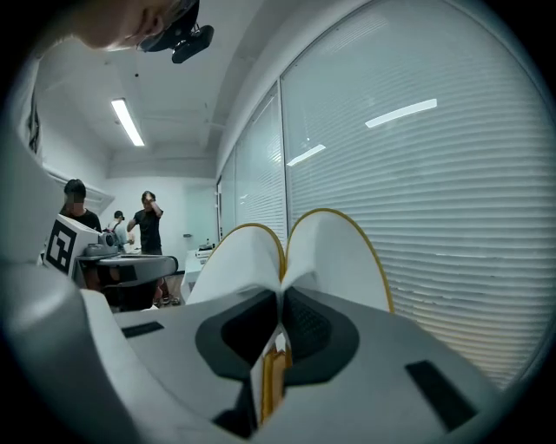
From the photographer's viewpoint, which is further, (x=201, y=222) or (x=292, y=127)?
(x=201, y=222)

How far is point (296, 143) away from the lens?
59.4cm

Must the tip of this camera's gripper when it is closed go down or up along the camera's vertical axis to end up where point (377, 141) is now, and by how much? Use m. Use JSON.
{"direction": "up", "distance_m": 0.297}

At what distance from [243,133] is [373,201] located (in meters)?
1.517

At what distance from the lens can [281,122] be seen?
0.675 meters

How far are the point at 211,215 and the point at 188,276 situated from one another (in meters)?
2.254

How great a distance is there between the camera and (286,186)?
0.678 meters

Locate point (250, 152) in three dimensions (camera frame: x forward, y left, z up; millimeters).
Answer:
(1092, 290, 661)

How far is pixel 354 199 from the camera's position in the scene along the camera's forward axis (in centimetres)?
38.6

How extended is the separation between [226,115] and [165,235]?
295.3 centimetres

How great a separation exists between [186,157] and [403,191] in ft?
13.169

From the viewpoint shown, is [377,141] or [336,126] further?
[336,126]

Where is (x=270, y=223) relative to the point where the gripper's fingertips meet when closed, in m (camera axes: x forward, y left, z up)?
(0.719, 0.068, 0.060)

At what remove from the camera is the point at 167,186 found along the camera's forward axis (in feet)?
8.109

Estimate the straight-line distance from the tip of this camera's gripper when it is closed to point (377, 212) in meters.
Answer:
0.366

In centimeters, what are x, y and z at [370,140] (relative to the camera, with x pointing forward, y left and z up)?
(31.6, -26.8, 25.8)

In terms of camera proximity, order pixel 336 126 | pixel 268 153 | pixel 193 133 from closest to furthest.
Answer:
1. pixel 336 126
2. pixel 268 153
3. pixel 193 133

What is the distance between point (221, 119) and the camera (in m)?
2.133

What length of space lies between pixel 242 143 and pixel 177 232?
2.675m

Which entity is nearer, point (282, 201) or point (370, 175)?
point (370, 175)

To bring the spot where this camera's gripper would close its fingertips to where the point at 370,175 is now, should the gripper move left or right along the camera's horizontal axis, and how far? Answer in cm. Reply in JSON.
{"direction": "right", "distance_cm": 26.8}

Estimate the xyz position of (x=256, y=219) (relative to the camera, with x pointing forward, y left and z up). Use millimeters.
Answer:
(1002, 199, 35)

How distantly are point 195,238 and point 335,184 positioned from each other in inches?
132.45

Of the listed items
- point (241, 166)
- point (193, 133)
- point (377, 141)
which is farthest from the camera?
point (193, 133)

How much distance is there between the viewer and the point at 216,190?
313.0 centimetres

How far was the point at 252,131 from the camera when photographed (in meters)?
1.069

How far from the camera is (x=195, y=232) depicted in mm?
2849
